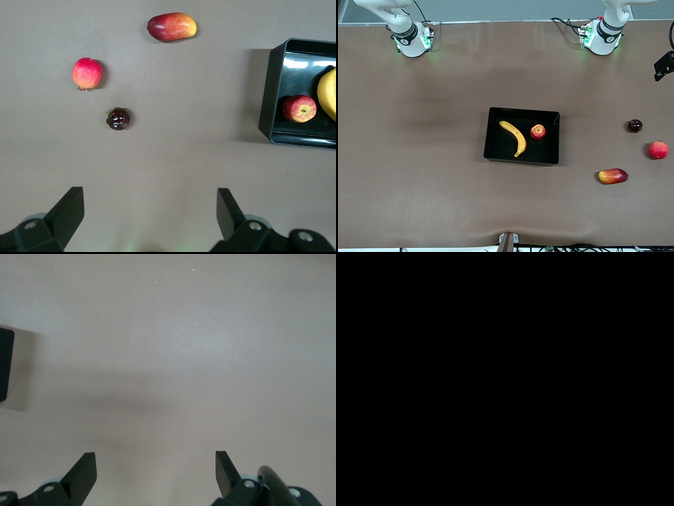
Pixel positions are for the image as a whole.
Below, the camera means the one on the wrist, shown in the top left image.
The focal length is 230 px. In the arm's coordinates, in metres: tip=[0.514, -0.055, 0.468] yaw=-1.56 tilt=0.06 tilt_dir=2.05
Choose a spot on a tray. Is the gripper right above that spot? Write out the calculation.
Tray: at (276, 97)
Spot straight below the gripper: (169, 116)
Error right in the picture ≈ 0.247 m
Error up in the picture ≈ 0.054 m
Picture right, in the arm's axes = (cos(yaw), sin(yaw)) = (cos(-1.56), sin(-1.56)) = (0.011, -1.000)
Picture up, in the arm's axes = (-sin(yaw), cos(yaw)) = (1.000, 0.011)
Move = error right × picture right + error up × picture up = 0.247 × (0.011, -1.000) + 0.054 × (1.000, 0.011) = (0.057, -0.246) m
New position = tip + move = (0.514, -0.055) + (0.057, -0.246) = (0.571, -0.301) m
Distance to move = √(0.057² + (-0.246)²) = 0.253 m
Lined up (within 0.02 m)? 0.253 ≥ 0.02, so no
